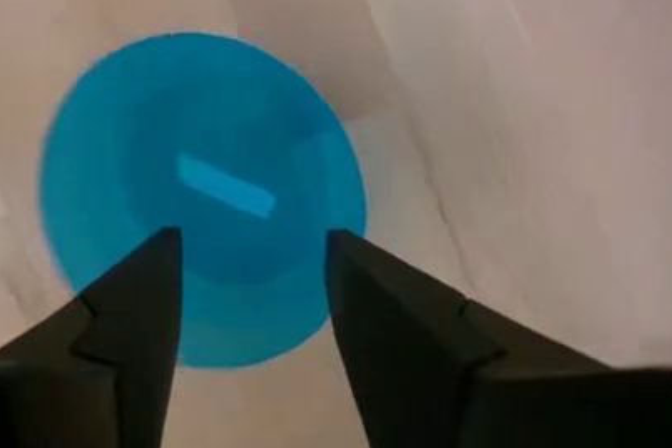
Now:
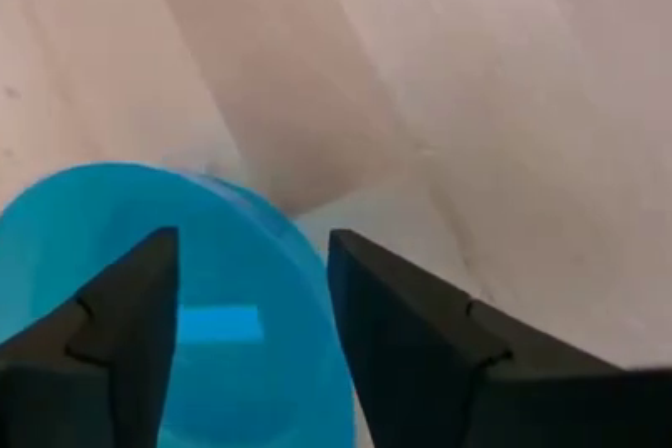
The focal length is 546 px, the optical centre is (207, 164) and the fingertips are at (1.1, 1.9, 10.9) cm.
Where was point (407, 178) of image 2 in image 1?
[391, 113]
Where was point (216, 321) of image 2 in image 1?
[238, 193]
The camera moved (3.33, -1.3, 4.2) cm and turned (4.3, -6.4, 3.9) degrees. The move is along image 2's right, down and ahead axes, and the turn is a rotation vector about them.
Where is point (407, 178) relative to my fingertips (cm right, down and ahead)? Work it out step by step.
In image 1: (391, 113)
Lens distortion: small
With the camera's turn undone = (391, 113) rotated by (-4.3, 6.4, -3.9) degrees = (458, 138)
Parallax in x = 458 - 407 = 51 px
Pixels from centre = 458 - 207 = 251 px
Depth = (focal length * move right - pixels from centre * move ahead) / parallax = (546 * 3.33 - 251 * 4.2) / 51 = (1818.18 - 1054.2) / 51 = 763.98 / 51 = 15.0 cm
Right of the camera = (x - centre x) * depth / focal length = (407 - 207) * 15.0 / 546 = 5.5 cm
Down from the camera = (y - centre y) * depth / focal length = (178 - 164) * 15.0 / 546 = 0.4 cm
Offset = (right, down, depth) - fingertips = (5.5, 0.4, 15.0) - (1.1, 1.9, 10.9) = (4.4, -1.5, 4.1) cm
Would closing now pinch that exact spot? no
